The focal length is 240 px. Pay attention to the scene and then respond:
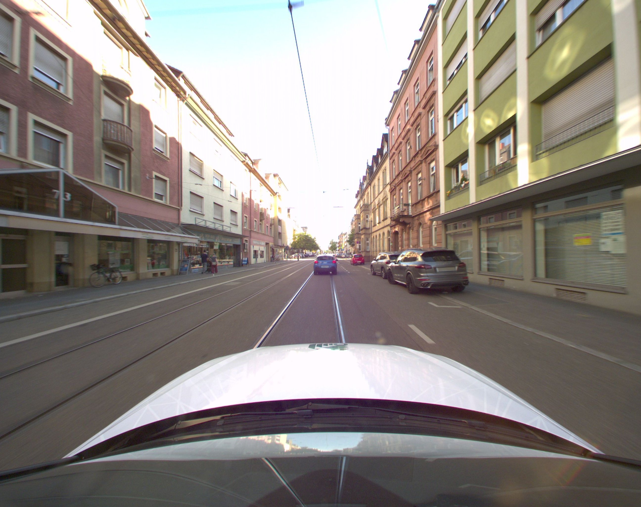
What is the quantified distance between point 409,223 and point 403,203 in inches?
106

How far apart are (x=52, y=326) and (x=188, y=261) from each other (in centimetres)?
1289

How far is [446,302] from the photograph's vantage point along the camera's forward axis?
24.5 feet

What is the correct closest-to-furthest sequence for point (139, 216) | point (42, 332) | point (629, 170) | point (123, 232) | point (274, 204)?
1. point (42, 332)
2. point (629, 170)
3. point (123, 232)
4. point (139, 216)
5. point (274, 204)

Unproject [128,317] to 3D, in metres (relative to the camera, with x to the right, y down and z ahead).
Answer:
(-4.88, 1.61, 5.95)

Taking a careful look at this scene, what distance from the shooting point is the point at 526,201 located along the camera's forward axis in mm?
8256

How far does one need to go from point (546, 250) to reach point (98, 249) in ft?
61.7

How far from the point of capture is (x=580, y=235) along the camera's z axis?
6.63 m

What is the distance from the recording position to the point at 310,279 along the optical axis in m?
14.6

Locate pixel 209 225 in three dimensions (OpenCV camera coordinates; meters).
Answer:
(-10.65, -2.41, 22.08)

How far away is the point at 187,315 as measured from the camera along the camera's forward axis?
6160 millimetres

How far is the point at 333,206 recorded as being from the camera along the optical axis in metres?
37.7

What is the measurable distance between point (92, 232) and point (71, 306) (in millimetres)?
3704

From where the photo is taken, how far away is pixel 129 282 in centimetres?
1286

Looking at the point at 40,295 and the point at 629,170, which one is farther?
the point at 40,295

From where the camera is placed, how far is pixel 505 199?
28.5ft

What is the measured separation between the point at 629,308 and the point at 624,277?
2.27 ft

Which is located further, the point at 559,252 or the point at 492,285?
the point at 492,285

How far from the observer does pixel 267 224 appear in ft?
143

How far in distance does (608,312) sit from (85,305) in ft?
47.6

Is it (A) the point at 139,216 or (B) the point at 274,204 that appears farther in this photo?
(B) the point at 274,204

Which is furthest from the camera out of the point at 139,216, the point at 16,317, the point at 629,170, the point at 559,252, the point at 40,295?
the point at 139,216

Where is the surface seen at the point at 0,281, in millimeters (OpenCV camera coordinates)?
(-11488, 1021, 8488)
